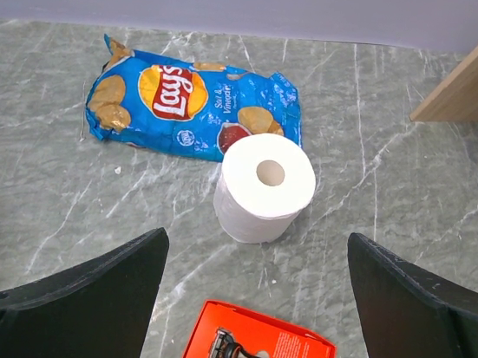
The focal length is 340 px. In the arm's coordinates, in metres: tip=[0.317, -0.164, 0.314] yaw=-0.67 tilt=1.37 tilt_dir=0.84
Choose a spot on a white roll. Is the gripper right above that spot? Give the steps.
White roll: at (265, 184)
Where the gripper would land: (199, 320)
Gap right in the image ≈ 0.058 m
Gap up in the image ≈ 0.153 m
Image right, in the arm's axes = (cos(yaw), sin(yaw)) = (cos(-0.67), sin(-0.67)) = (0.784, -0.621)
Image up, in the arm's axes = (-sin(yaw), cos(yaw)) = (0.621, 0.784)
Move = gap right · image right + gap up · image up = 0.058 · (0.784, -0.621) + 0.153 · (0.621, 0.784) = (0.140, 0.084) m
New position = tip + move = (0.317, -0.164) + (0.140, 0.084) = (0.457, -0.080) m
Distance to move = √(0.140² + 0.084²) = 0.163 m
Lined up (within 0.02 m)? 0.163 ≥ 0.02, so no
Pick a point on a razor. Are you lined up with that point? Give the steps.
Razor: at (227, 353)
Where the gripper would land: (199, 320)
Gap right in the image ≈ 0.035 m
Gap up in the image ≈ -0.033 m
Image right, in the arm's axes = (cos(yaw), sin(yaw)) = (cos(-0.67), sin(-0.67)) = (0.784, -0.621)
Image up, in the arm's axes = (-sin(yaw), cos(yaw)) = (0.621, 0.784)
Move = gap right · image right + gap up · image up = 0.035 · (0.784, -0.621) + (-0.033) · (0.621, 0.784) = (0.007, -0.048) m
New position = tip + move = (0.317, -0.164) + (0.007, -0.048) = (0.324, -0.212) m
Distance to move = √(0.007² + (-0.048)²) = 0.049 m
Lined up (within 0.02 m)? 0.049 ≥ 0.02, so no
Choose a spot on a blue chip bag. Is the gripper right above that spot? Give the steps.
Blue chip bag: at (167, 105)
Where the gripper would land: (199, 320)
Gap right in the image ≈ -0.077 m
Gap up in the image ≈ 0.279 m
Image right, in the arm's axes = (cos(yaw), sin(yaw)) = (cos(-0.67), sin(-0.67)) = (0.784, -0.621)
Image up, in the arm's axes = (-sin(yaw), cos(yaw)) = (0.621, 0.784)
Move = gap right · image right + gap up · image up = -0.077 · (0.784, -0.621) + 0.279 · (0.621, 0.784) = (0.113, 0.267) m
New position = tip + move = (0.317, -0.164) + (0.113, 0.267) = (0.430, 0.103) m
Distance to move = √(0.113² + 0.267²) = 0.290 m
Lined up (within 0.02 m)? 0.290 ≥ 0.02, so no
